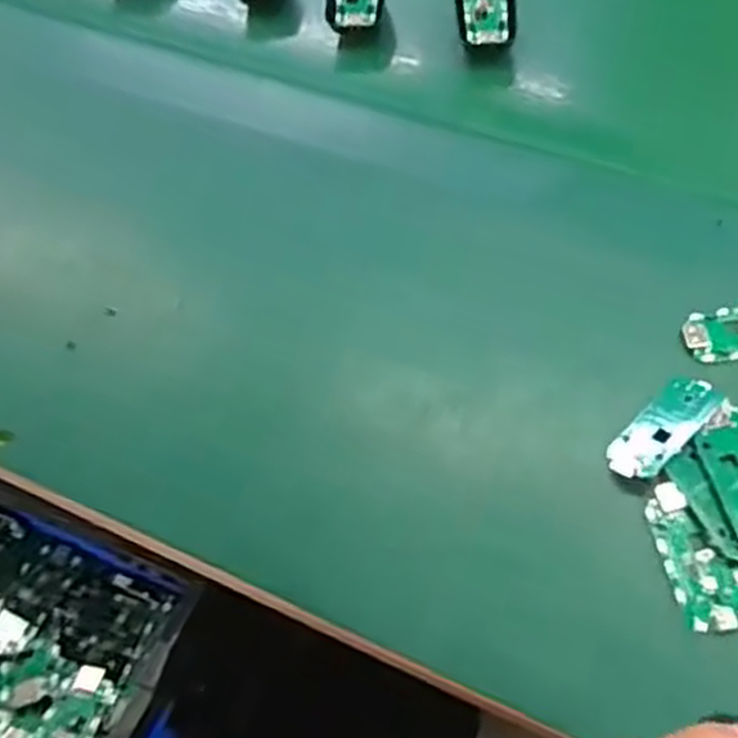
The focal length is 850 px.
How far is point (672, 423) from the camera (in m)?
0.407
